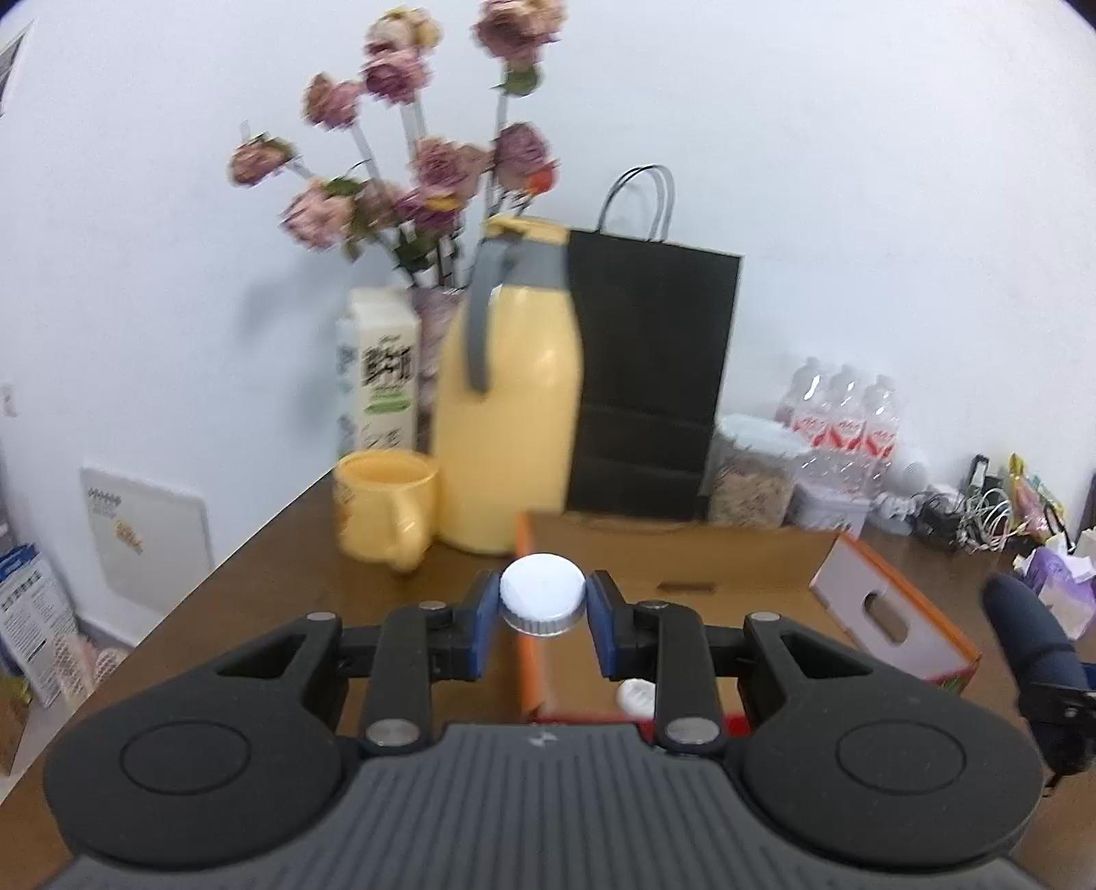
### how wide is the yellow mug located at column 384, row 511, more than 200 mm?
No

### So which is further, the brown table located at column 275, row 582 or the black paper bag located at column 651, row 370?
The black paper bag

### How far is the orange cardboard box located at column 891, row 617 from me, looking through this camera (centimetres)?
Approximately 35.1 cm

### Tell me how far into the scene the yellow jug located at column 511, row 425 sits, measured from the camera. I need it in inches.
Approximately 17.6 in

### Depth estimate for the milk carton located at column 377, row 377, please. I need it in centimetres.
Approximately 51.9 cm

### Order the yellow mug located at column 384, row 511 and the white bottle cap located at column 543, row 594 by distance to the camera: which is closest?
The white bottle cap

